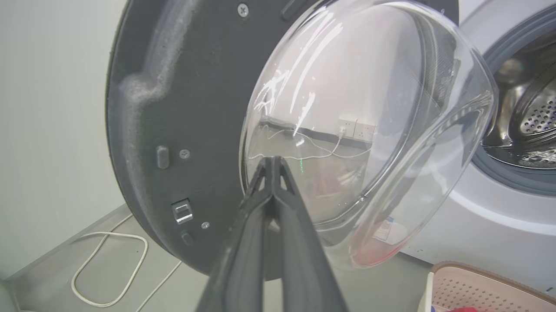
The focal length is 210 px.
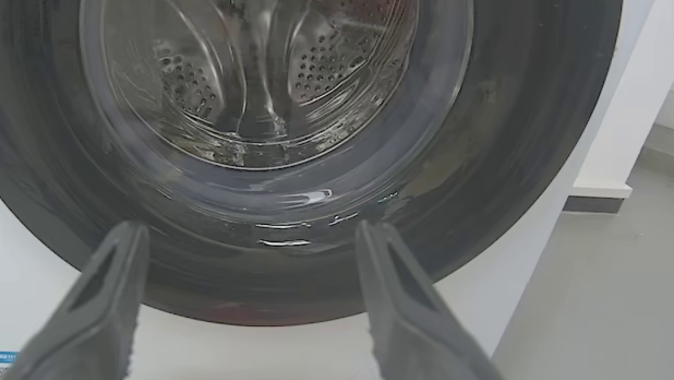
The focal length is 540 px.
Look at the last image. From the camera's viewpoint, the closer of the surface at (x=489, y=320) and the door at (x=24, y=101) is the door at (x=24, y=101).
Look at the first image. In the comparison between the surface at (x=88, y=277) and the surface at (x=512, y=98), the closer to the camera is the surface at (x=512, y=98).
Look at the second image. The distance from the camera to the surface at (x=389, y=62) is 49cm.
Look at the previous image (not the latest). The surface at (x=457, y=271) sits 43cm from the camera.
